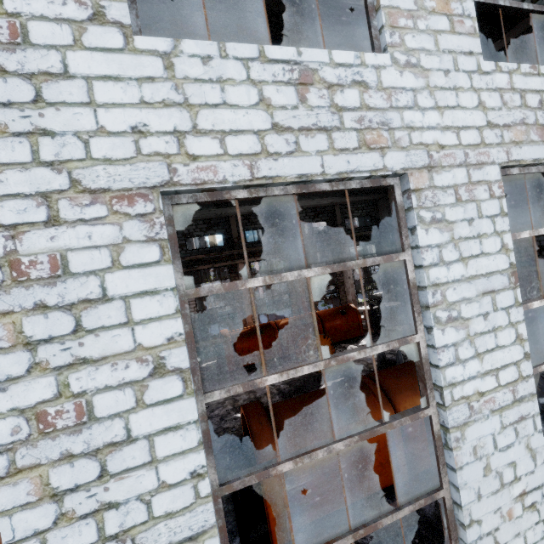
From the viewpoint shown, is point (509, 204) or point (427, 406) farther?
point (509, 204)

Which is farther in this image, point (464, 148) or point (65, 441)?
point (464, 148)

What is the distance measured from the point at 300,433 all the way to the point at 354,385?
6.67ft

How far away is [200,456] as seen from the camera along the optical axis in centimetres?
259

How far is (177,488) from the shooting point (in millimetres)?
2520

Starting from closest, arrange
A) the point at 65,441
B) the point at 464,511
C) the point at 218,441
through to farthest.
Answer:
the point at 65,441 → the point at 464,511 → the point at 218,441

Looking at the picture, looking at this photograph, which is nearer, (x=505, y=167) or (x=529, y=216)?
(x=505, y=167)

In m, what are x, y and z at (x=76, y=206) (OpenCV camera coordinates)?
(-1.71, -0.57, 2.38)

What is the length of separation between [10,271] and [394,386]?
7.90 meters

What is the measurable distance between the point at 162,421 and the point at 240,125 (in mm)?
2987

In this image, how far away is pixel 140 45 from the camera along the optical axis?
2580mm

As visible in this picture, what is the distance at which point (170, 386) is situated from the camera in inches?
99.9

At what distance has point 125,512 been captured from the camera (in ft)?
7.87

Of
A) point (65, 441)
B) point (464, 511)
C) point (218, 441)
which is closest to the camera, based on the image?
point (65, 441)

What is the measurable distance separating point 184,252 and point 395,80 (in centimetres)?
1856

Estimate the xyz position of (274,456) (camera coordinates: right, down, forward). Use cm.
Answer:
(6, 385, 566)

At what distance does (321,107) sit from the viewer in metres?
3.08

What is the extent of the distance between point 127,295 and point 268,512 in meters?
5.57

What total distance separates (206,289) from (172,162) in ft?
4.19

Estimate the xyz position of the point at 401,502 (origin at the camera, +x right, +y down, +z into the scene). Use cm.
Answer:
(164, 291, 343)

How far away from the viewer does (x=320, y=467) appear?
596cm

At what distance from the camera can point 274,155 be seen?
2906 millimetres

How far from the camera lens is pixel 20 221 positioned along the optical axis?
2.27 meters
